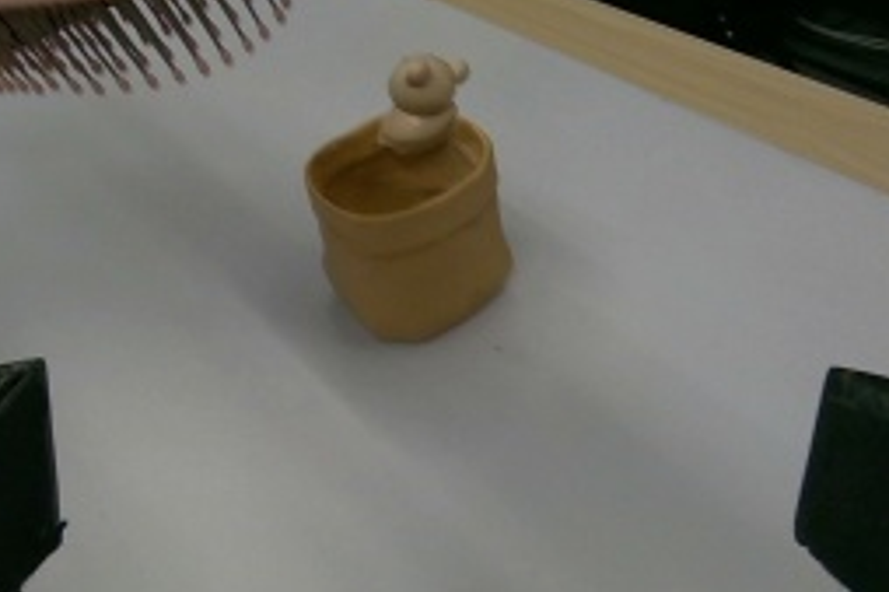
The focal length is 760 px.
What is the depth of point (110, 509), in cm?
31.2
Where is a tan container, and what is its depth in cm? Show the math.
Location: (418, 264)
Opposite edges: (324, 242), (500, 213)
Size in the image = sqrt((500 - 324)^2 + (242 - 213)^2) = 178 px
Physical size ≈ 7.4 cm
Depth = focal length * physical size / size in the image = 760 * 7.4 / 178 = 31.6 cm
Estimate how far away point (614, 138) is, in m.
0.418
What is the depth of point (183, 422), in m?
0.335
